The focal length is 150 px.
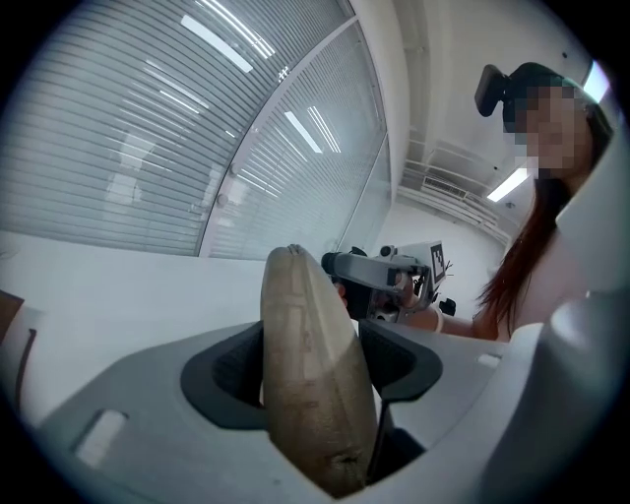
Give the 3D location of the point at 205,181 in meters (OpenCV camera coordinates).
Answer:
(-0.315, -0.194, 0.347)

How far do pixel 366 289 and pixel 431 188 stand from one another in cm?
368.8

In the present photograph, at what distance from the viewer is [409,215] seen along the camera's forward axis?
3.264 m

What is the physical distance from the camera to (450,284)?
271.1cm

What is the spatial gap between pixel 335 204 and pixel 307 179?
14.67 inches

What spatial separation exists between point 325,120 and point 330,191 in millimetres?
412

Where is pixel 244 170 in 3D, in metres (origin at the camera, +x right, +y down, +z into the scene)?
(-0.234, -0.260, 0.432)

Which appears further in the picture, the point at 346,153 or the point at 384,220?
the point at 384,220

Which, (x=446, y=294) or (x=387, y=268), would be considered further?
(x=446, y=294)

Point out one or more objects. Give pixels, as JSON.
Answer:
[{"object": "case", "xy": [306, 374]}]

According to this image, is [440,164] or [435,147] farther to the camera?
[440,164]

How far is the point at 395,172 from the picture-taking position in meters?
2.249

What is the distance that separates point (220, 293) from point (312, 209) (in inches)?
26.05

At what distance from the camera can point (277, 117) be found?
16.61 inches

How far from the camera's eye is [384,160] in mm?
1547

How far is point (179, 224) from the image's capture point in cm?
33.2

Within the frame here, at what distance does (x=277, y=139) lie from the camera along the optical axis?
1.545ft

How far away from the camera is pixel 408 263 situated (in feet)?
0.597
